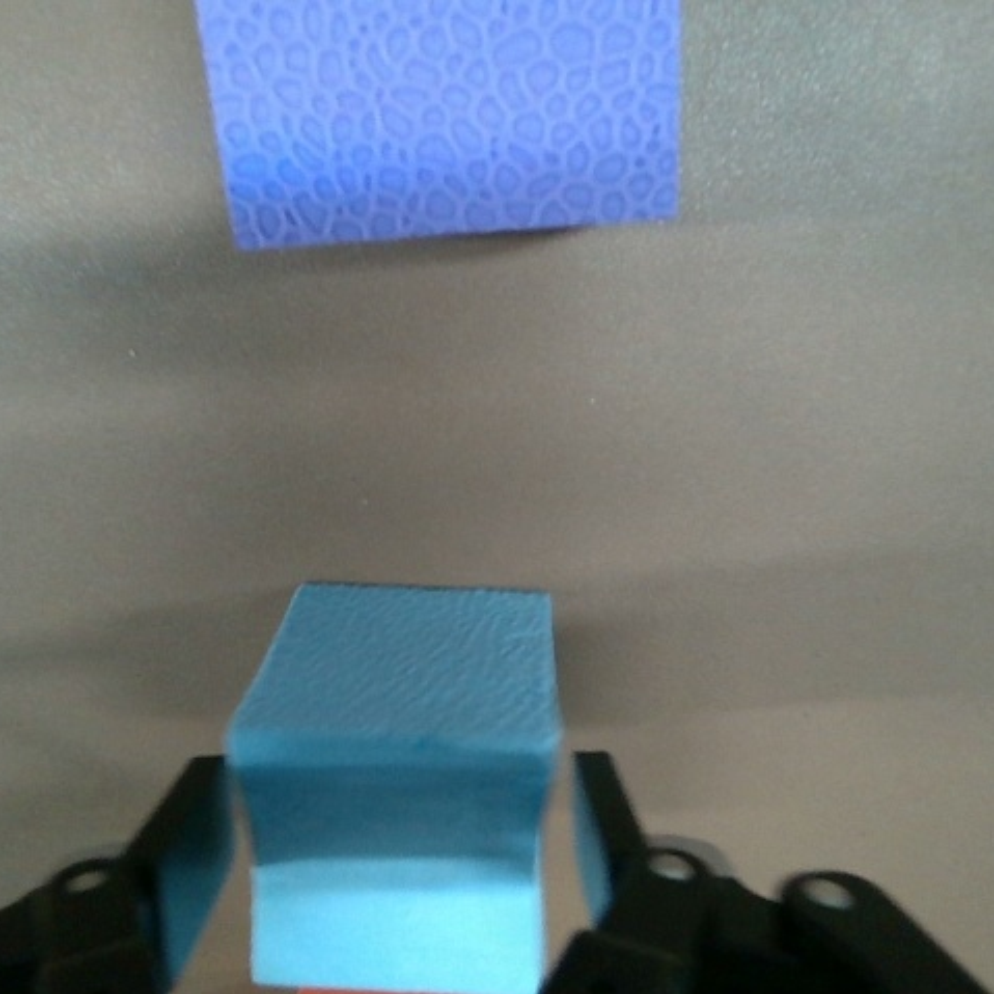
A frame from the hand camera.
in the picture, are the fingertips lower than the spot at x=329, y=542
Yes
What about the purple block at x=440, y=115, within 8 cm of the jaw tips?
No
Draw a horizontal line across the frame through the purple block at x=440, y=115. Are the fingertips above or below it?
Below
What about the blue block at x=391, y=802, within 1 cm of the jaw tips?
No
